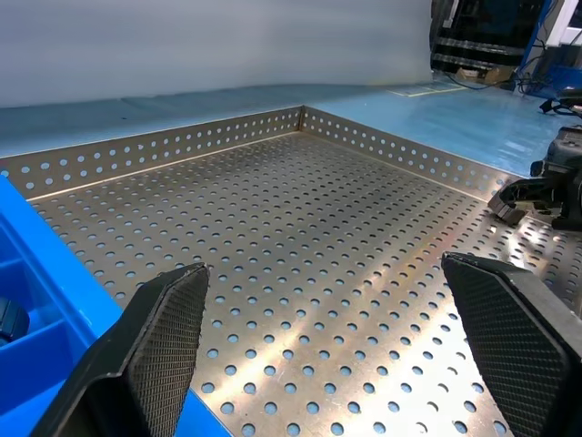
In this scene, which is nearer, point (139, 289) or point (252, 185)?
point (139, 289)

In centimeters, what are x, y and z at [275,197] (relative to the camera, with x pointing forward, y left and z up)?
(36.6, 1.7, 2.3)

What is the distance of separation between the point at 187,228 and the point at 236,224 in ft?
0.136

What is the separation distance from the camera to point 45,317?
0.602 feet

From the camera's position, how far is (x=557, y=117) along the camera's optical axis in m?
0.926

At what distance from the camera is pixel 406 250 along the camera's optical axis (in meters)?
0.307

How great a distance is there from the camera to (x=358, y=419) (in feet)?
0.579

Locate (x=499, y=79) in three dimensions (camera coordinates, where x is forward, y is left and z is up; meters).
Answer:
(1.352, -0.793, 0.537)

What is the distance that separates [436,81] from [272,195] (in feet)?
3.582

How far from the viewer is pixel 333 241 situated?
30.6 centimetres

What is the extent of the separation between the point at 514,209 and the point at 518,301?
0.338 meters

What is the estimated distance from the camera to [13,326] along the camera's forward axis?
0.524 feet

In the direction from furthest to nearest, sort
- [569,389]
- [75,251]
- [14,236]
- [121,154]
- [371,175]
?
[371,175], [121,154], [75,251], [14,236], [569,389]

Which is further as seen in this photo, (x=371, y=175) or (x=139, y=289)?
(x=371, y=175)

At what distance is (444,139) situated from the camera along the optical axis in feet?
2.047

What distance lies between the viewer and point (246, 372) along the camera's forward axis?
7.52 inches

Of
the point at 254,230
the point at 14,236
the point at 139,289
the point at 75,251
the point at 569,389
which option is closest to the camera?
the point at 569,389

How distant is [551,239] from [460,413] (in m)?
0.256

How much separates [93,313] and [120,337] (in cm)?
8.5

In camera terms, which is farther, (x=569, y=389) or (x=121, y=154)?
(x=121, y=154)

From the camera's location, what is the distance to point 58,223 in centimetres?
28.2

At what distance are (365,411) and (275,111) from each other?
16.49 inches

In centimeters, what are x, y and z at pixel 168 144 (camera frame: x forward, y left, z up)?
(39.5, 13.6, 8.4)
